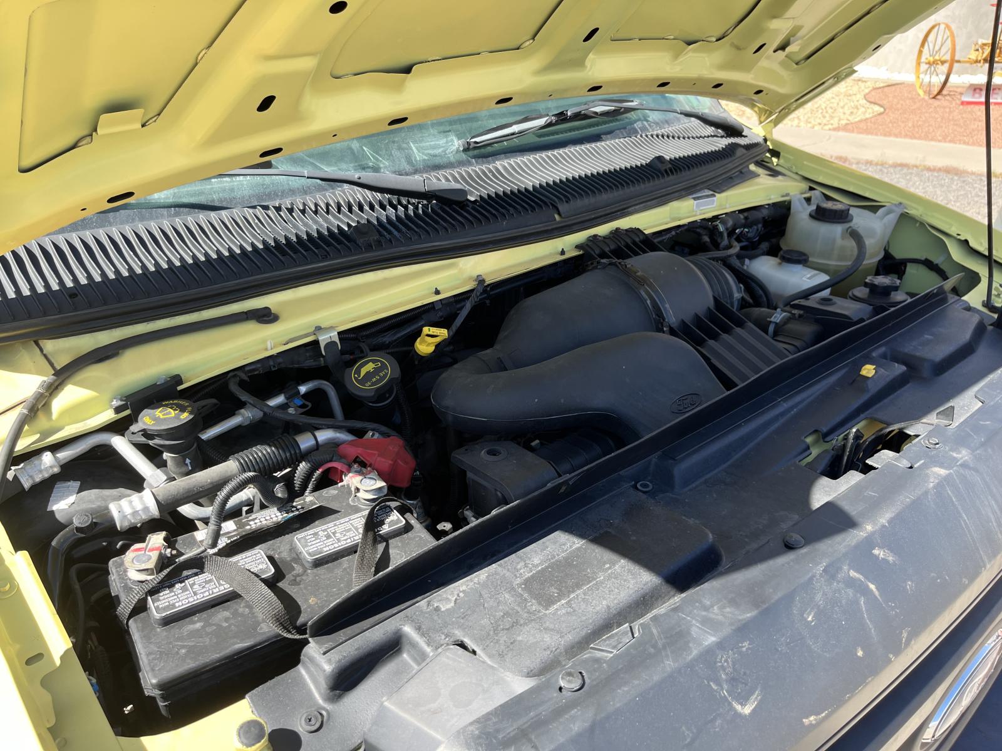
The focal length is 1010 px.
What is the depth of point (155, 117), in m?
1.000
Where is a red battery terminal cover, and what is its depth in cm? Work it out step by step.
Pixel: (380, 459)
Edge pixels: (338, 448), (415, 468)
Apparent size = √((415 - 338)² + (468 - 448)²) = 80 px
Physical size ≈ 8.9 cm
Depth = focal length · physical size / apparent size = 1010 · 8.9 / 80 = 112.4 cm
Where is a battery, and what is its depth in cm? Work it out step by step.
Pixel: (227, 625)
Edge pixels: (139, 670), (392, 508)
Apparent size = √((392 - 139)² + (670 - 508)²) = 300 px
Physical size ≈ 28.5 cm
Depth = focal length · physical size / apparent size = 1010 · 28.5 / 300 = 96.0 cm
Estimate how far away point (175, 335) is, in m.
1.151
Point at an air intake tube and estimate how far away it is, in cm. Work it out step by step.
Pixel: (588, 357)
Edge pixels: (436, 410), (712, 303)
Apparent size = √((712 - 436)² + (410 - 303)²) = 296 px
Physical size ≈ 35.7 cm
Depth = focal length · physical size / apparent size = 1010 · 35.7 / 296 = 121.8 cm
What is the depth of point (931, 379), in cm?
128.4
